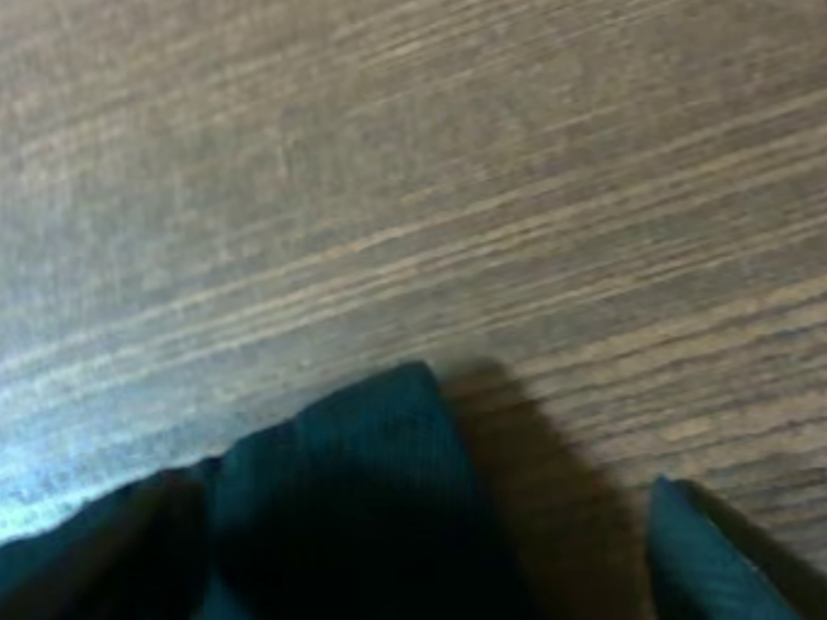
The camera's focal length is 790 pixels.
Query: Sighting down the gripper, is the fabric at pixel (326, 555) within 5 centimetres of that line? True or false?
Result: true
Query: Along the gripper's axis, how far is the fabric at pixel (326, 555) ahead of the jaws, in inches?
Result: Around 0.4 inches forward.
